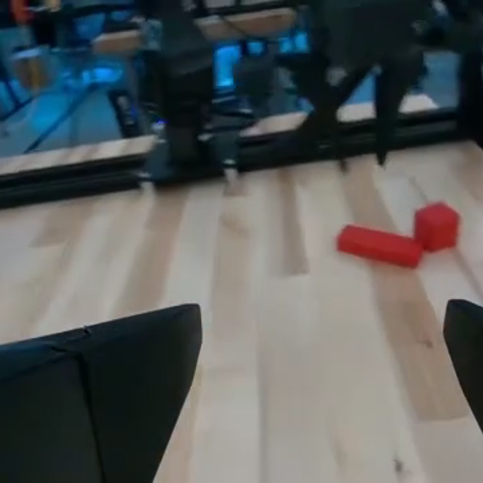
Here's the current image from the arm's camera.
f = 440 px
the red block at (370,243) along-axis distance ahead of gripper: 0.266 meters
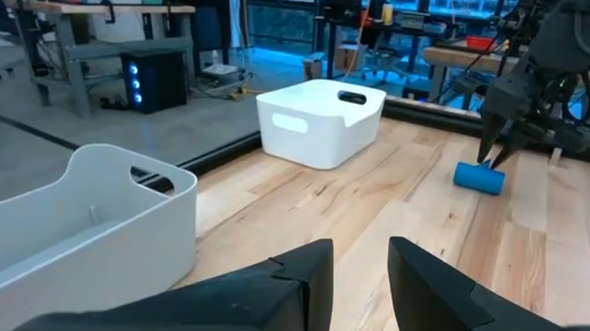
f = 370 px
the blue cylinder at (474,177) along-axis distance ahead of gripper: 0.369 meters
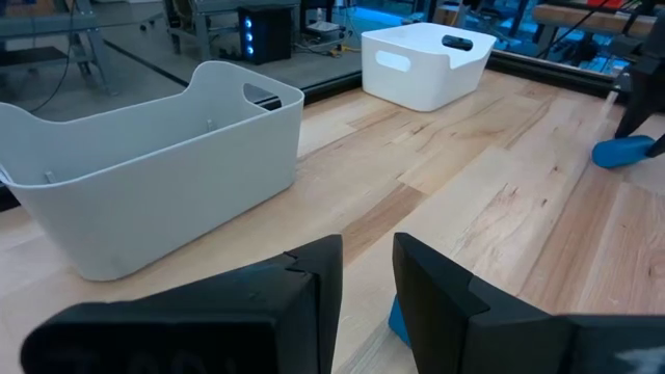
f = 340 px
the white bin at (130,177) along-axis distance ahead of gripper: 0.077 meters
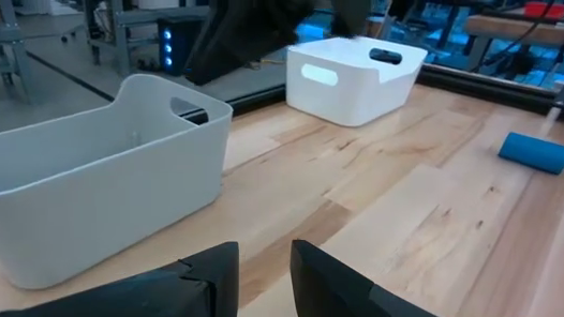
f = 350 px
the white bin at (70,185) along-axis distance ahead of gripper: 0.088 meters
